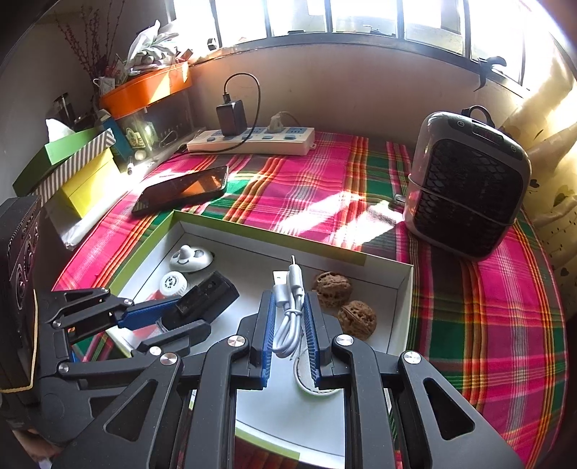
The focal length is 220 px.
Estimate the distance from the camera to the point at (150, 289).
I'd estimate 19 cm.
Can you measure the point at (170, 315) to the point at (145, 276)?
Best guess: 9 cm.
In this picture, how far from the camera is the point at (145, 276)?
I'd estimate 20 cm.
What's the difference between how far the point at (180, 68) is and how far the point at (189, 347) is from the camera?
The point at (180, 68) is farther by 25 cm.
